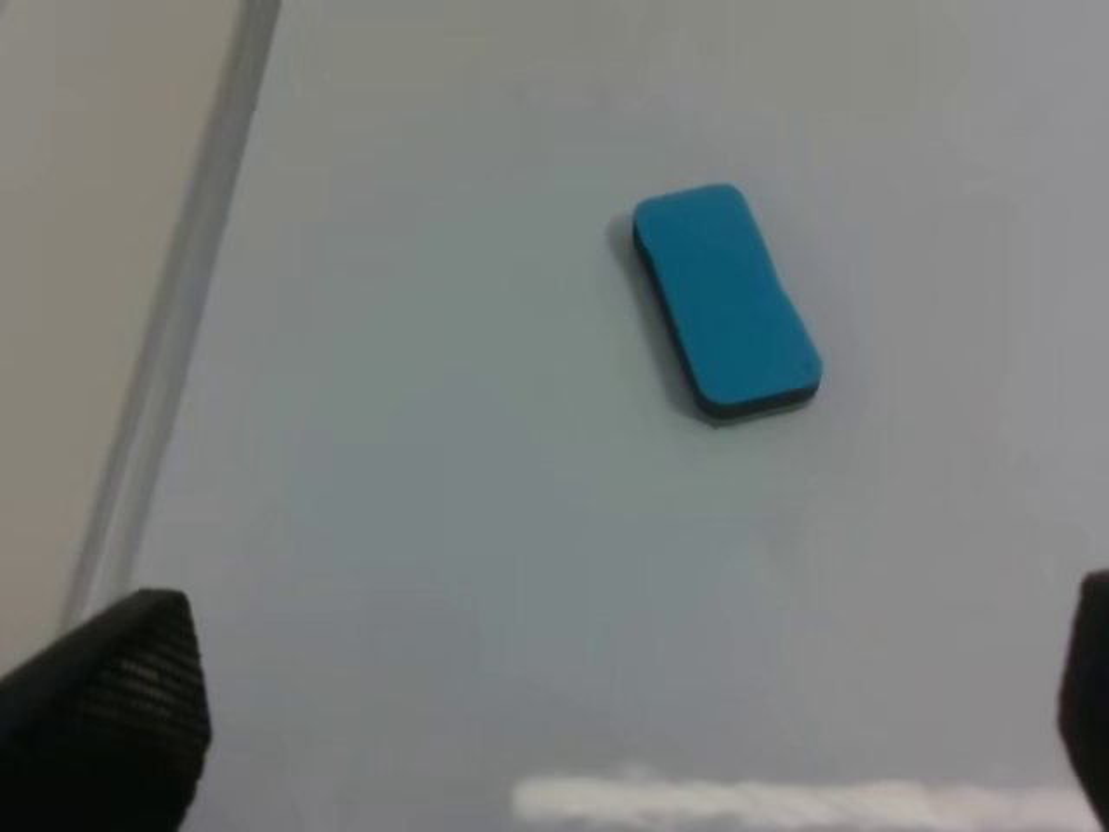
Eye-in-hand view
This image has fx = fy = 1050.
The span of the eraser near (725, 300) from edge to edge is 5.0 centimeters.
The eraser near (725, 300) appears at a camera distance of 42.5 centimeters.
